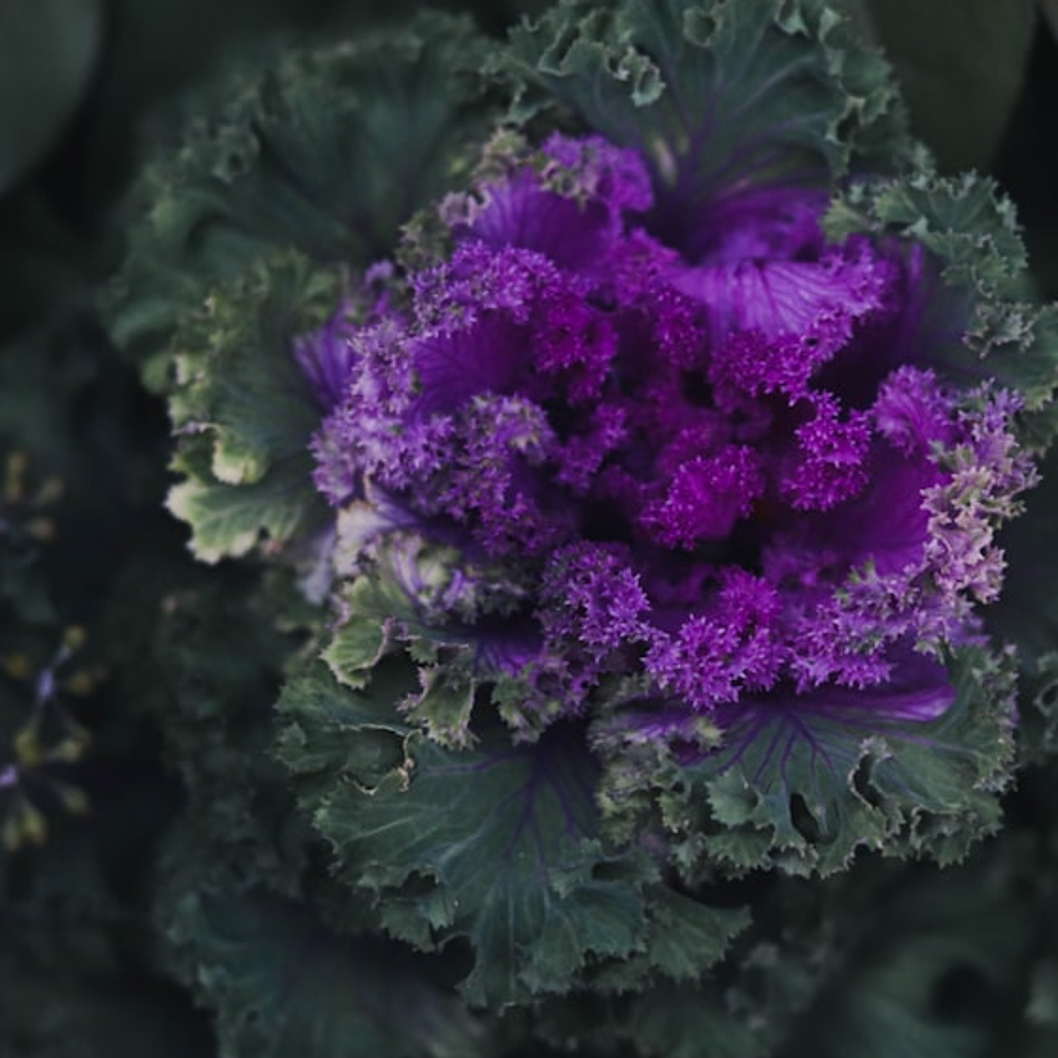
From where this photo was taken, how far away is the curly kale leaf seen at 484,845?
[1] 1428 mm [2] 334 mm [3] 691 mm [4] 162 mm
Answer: [3]
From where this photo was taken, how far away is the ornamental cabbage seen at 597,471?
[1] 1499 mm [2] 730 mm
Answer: [2]
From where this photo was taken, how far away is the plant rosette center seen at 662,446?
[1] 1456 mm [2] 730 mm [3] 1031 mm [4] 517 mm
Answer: [2]
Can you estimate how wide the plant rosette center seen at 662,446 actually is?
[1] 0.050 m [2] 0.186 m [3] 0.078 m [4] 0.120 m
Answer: [2]
